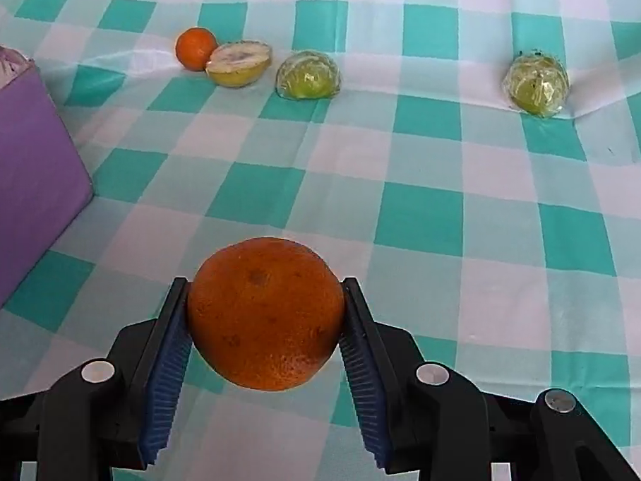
What's the minimum gripper opening that fits around the cut pale fruit seen at 235,64? In m, please.
Answer:
0.059
Not the length, the width: how wide is the green fruit seen at 310,73? In m, please.
Answer:
0.056
Judging by the image, how wide do you think the small round orange fruit seen at 262,300 is? In m, please.
Answer:
0.039
Between the green fruit seen at 310,73 and the small round orange fruit seen at 262,300, which is at greater depth?
Answer:
green fruit
What's the z-distance of the cut pale fruit seen at 235,64 from the camera? In m, please.
Answer:
0.387
